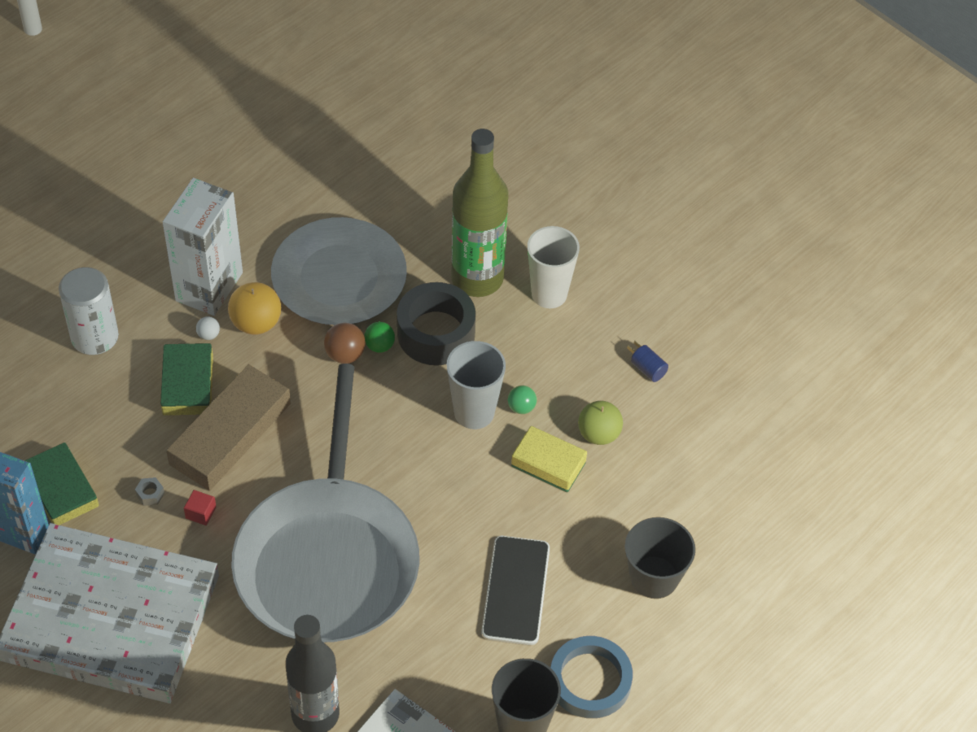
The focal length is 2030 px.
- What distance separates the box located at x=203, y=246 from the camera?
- roughly 273 cm
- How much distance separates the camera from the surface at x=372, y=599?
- roughly 261 cm
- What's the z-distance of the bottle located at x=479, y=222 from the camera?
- roughly 275 cm
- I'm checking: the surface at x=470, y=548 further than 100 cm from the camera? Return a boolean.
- true
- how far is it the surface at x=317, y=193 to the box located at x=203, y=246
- roughly 31 cm
